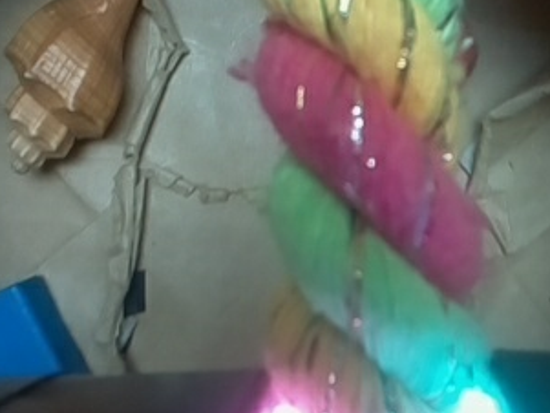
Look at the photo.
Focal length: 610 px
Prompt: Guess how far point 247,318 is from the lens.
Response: about 19.4 cm

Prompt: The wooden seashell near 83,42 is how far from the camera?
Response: about 16.5 cm

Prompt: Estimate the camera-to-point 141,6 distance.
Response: about 18.5 cm

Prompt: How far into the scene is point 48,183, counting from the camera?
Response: about 19.1 cm

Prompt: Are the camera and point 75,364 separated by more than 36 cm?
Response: no

